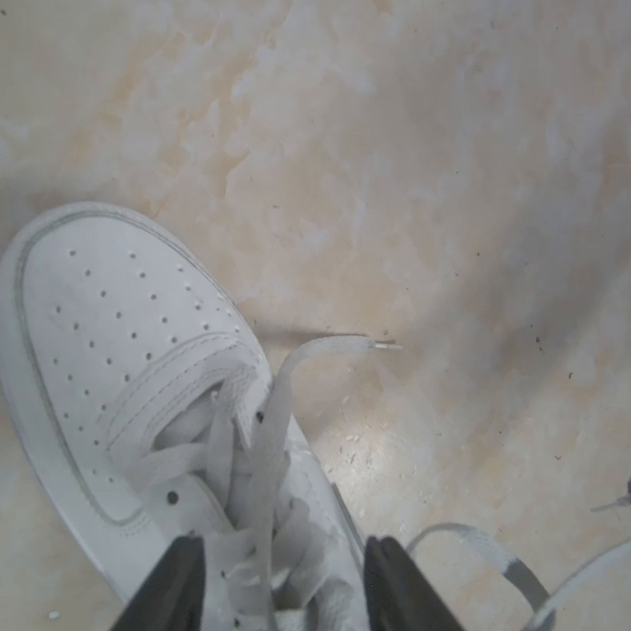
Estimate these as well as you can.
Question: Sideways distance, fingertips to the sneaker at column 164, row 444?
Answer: Left 3 centimeters

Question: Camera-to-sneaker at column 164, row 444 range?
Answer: 12 centimeters

